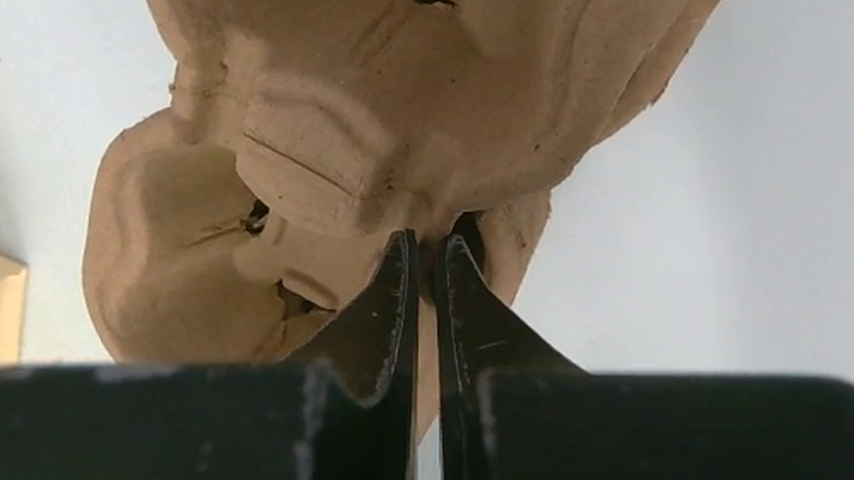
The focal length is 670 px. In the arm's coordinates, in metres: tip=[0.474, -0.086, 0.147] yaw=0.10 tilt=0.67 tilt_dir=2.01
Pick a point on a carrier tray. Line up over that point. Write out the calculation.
Carrier tray: pixel (446, 12)
Going straight down, the gripper lands at: (510, 141)
Error right in the image ≈ 0.004 m
Error up in the image ≈ 0.051 m
Image right, in the arm's axes = (cos(yaw), sin(yaw)) = (cos(0.10), sin(0.10)) = (0.995, 0.100)
Image up, in the arm's axes = (-sin(yaw), cos(yaw)) = (-0.100, 0.995)
Move = error right · image right + error up · image up = 0.004 · (0.995, 0.100) + 0.051 · (-0.100, 0.995) = (-0.001, 0.051) m
Target = tip + move = (0.474, -0.086) + (-0.001, 0.051) = (0.473, -0.035) m
Distance to move = √((-0.001)² + 0.051²) = 0.051 m
Lined up to begin with (within 0.02 m)? 0.051 ≥ 0.02, so no
